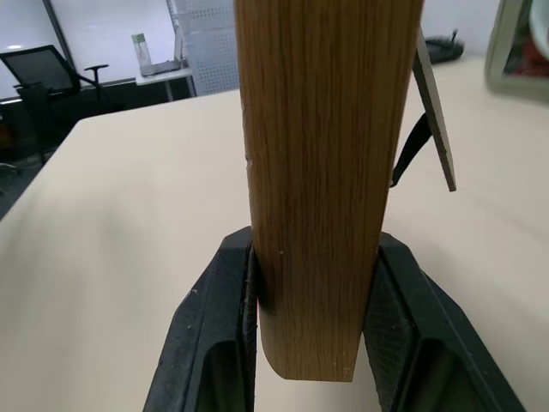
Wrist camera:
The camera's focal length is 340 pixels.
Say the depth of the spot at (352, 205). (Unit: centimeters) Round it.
About 7 cm

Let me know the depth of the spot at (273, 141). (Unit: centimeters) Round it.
About 6 cm

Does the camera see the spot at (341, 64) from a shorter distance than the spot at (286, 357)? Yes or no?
Yes

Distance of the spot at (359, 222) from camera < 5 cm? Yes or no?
No

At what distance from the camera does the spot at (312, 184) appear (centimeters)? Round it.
About 7 cm

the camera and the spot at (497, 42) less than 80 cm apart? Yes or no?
Yes

